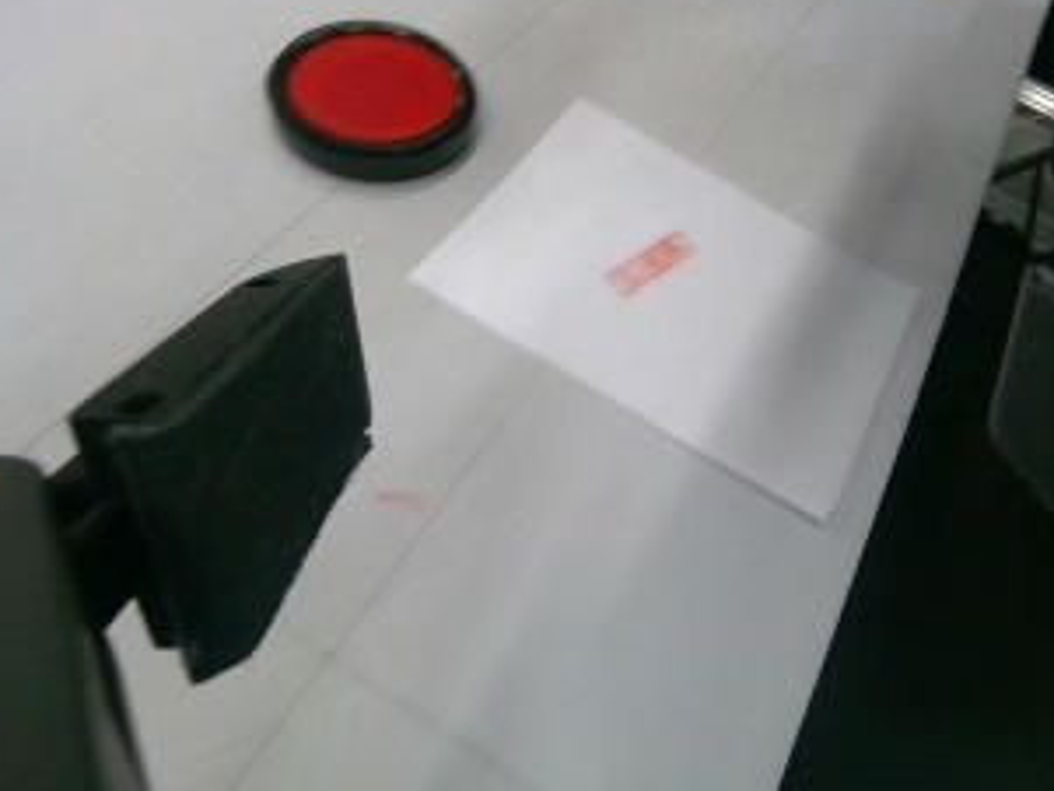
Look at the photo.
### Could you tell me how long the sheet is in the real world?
146 mm, roughly.

